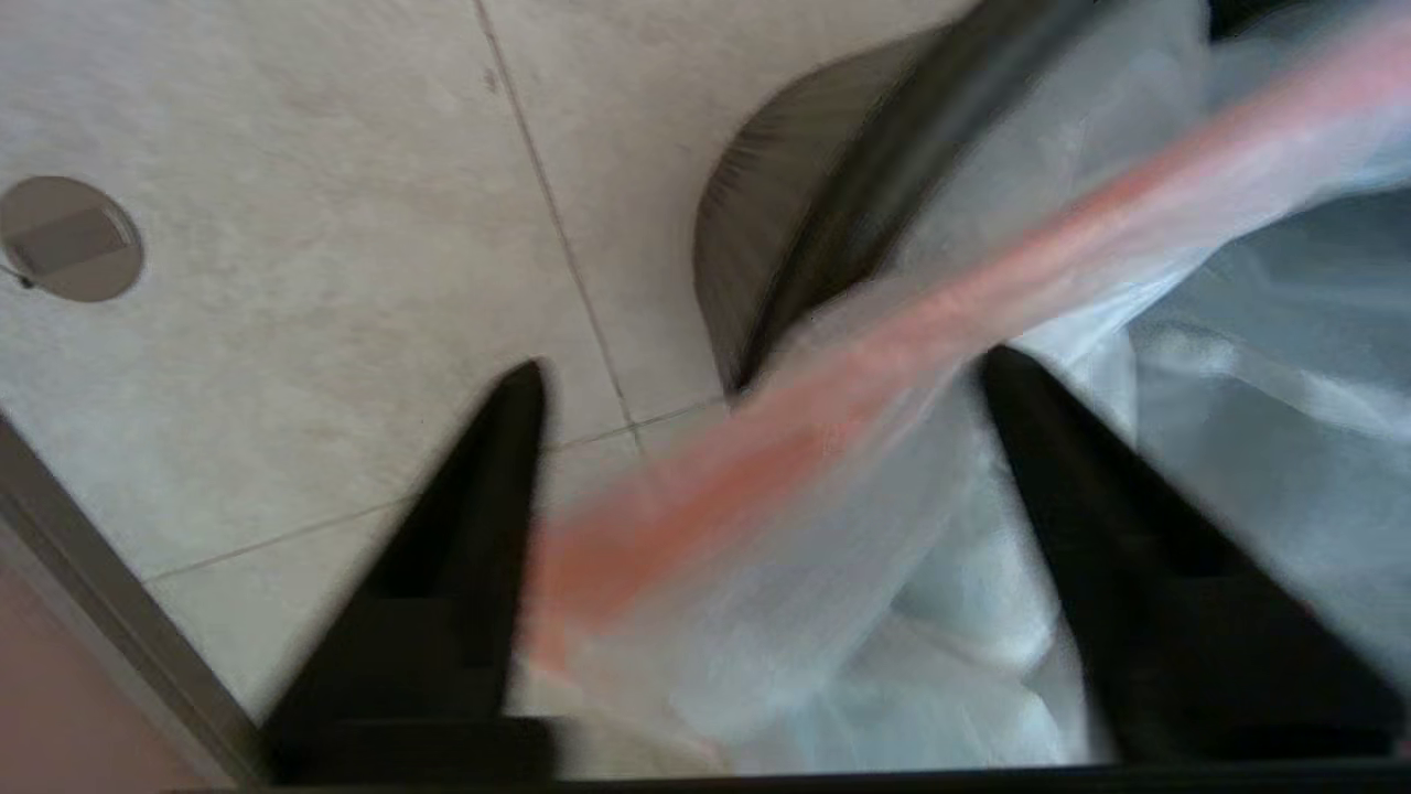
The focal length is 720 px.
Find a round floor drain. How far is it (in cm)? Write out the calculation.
Position in the image: (68, 236)
Edge pixels: (72, 179), (72, 301)
Apparent size = 301 - 179 = 122 px
Real size: about 6.0 cm
Distance from the camera = focal length * real size / apparent size = 720 * 6.0 / 122 = 35.4 cm
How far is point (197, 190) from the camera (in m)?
0.347
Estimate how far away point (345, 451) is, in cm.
40.7
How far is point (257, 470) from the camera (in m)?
0.405
